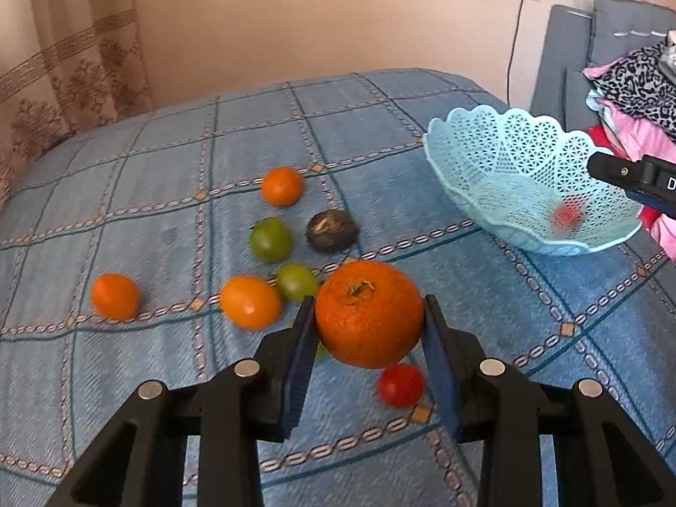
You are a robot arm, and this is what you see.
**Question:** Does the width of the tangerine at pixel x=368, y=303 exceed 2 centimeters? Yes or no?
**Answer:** yes

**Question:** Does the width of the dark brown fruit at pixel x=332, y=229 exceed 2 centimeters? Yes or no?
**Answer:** yes

